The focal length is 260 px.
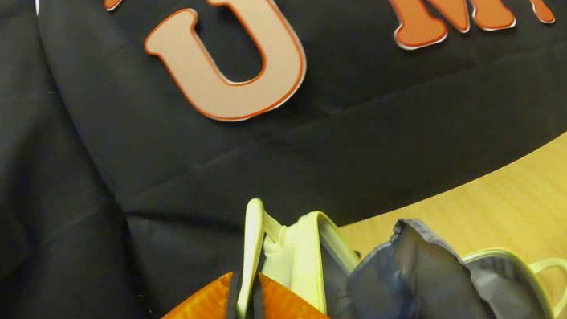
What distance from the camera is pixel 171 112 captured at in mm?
519

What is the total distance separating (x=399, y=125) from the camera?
50.9 centimetres

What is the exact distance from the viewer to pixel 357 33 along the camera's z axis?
438mm

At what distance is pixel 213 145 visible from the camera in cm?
54.4

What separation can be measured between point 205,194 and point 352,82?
0.441 m

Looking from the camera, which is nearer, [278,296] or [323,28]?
[278,296]

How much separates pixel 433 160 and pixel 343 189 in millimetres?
237

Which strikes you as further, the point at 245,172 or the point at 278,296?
the point at 245,172

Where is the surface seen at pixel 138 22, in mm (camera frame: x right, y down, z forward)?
(-316, -369, 436)

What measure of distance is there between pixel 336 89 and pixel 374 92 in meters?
0.081

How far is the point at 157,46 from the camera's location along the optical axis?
44.4 centimetres

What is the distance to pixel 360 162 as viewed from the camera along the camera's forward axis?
54.3 centimetres

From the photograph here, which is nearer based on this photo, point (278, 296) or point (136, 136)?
point (278, 296)

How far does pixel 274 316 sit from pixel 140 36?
0.622 m

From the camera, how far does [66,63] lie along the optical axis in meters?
0.467

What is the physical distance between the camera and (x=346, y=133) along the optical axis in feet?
1.719

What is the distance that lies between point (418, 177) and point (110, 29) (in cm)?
84.8

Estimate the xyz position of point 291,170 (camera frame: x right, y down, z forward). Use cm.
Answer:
(1.7, 2.8, 55.6)

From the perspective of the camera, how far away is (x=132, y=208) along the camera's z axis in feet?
2.050

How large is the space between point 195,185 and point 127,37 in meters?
0.447

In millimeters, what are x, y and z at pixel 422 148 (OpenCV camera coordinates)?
(322, -32, 523)
